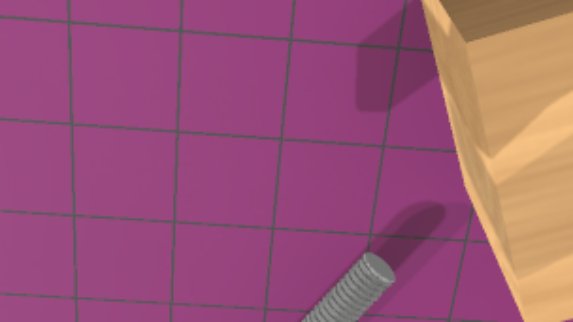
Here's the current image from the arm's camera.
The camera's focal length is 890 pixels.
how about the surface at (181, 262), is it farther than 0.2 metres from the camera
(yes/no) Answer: no
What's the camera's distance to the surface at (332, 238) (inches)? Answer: 5.2 inches
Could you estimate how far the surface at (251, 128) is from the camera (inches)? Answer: 4.9 inches
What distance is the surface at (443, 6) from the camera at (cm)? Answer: 9.4 centimetres
